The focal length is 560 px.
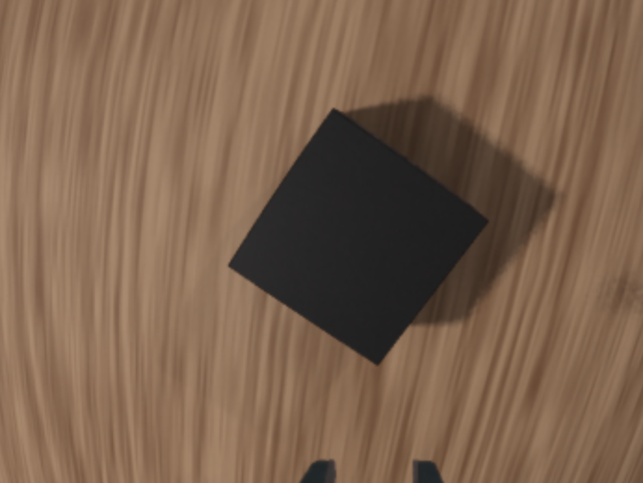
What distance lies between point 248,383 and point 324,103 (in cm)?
12.4

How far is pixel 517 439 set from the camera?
23.4 cm

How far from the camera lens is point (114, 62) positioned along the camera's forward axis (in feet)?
0.729

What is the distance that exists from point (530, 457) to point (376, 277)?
0.129 metres

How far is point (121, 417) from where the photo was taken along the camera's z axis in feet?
0.837

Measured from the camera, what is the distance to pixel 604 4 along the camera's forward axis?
7.64 inches

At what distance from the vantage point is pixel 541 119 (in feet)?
0.679

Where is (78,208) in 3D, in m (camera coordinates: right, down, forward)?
(-0.109, -0.016, 0.236)

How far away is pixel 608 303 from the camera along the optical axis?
0.217 m

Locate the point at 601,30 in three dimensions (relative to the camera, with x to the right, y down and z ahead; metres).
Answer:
(0.109, -0.089, 0.196)

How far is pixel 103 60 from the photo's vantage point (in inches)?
8.76

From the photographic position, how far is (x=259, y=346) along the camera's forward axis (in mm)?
239

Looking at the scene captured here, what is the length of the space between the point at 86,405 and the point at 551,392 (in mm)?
224
